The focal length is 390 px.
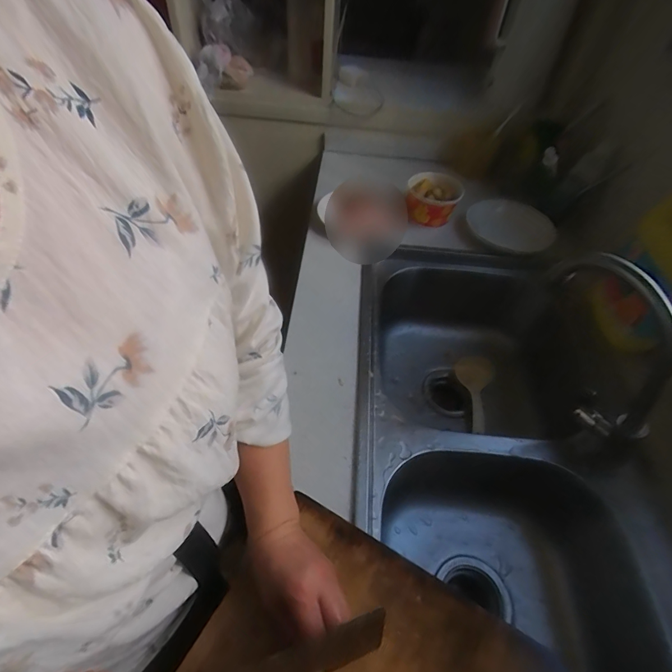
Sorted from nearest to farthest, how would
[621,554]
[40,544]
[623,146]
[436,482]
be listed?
[40,544] < [621,554] < [436,482] < [623,146]

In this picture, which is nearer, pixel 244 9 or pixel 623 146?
pixel 623 146

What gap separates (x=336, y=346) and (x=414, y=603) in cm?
33.6

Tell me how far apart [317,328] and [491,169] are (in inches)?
27.79

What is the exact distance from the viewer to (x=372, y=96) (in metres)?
0.94

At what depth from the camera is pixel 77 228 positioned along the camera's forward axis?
16.9 cm

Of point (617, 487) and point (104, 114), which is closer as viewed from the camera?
point (104, 114)

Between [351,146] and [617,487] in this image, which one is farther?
[351,146]

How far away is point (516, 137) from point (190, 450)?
950 mm

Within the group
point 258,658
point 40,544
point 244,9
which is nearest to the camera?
point 40,544

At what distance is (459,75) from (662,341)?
3.000 feet

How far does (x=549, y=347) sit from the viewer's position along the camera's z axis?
2.398 feet

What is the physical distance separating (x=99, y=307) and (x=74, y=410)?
0.05 m

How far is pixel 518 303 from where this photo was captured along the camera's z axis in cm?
77.3

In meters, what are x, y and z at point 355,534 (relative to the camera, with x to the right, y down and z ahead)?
(0.021, 0.210, 0.413)

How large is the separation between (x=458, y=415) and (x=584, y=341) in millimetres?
251

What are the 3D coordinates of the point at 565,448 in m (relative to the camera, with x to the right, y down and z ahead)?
(0.318, 0.156, 0.541)

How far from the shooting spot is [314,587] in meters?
0.33

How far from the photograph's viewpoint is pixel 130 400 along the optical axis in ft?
0.62

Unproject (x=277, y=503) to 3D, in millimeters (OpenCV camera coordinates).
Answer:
(-56, 160, 374)

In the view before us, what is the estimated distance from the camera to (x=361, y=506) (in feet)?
1.50

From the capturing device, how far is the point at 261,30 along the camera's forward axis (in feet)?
2.99

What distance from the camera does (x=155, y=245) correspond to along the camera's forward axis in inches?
7.81
